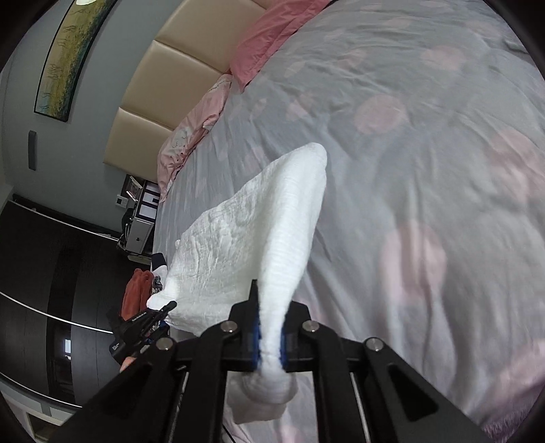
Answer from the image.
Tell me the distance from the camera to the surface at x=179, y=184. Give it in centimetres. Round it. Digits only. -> 89
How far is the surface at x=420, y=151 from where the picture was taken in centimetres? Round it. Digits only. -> 16
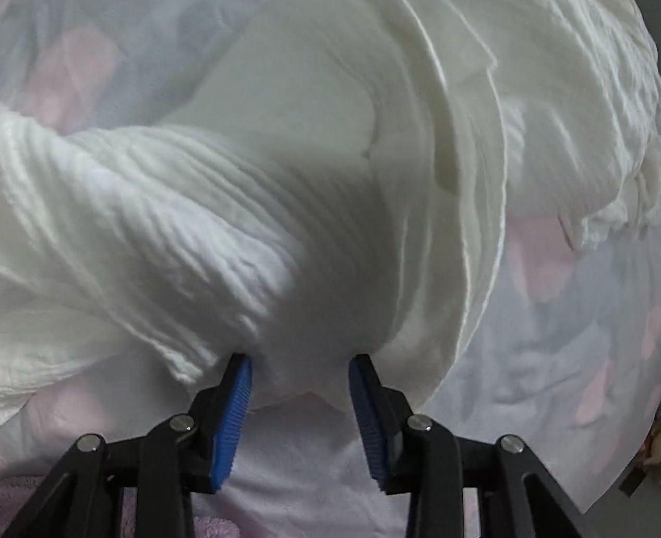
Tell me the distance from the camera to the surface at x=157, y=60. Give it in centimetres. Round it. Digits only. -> 12
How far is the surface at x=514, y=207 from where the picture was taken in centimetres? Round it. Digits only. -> 14
